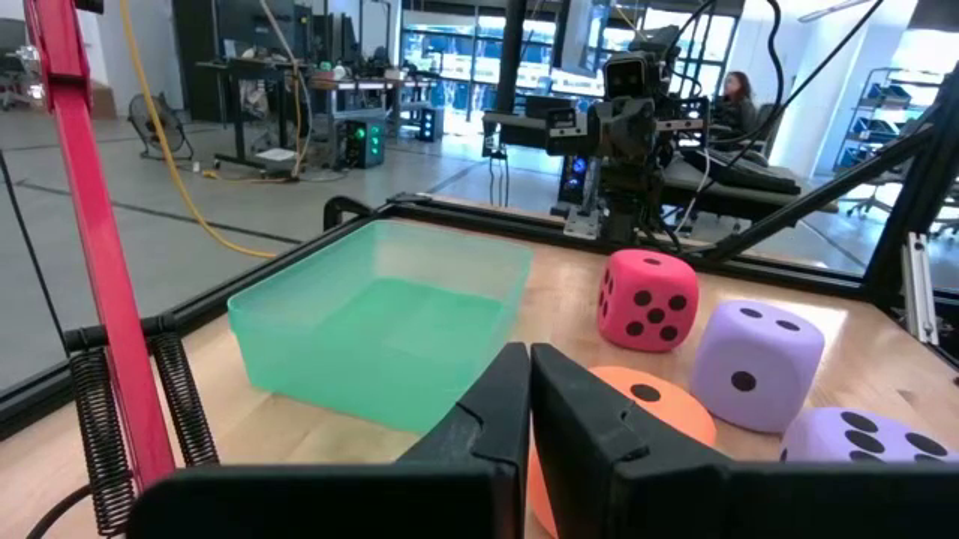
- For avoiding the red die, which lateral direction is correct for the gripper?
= left
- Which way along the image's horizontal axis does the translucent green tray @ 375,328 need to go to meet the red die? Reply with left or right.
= right
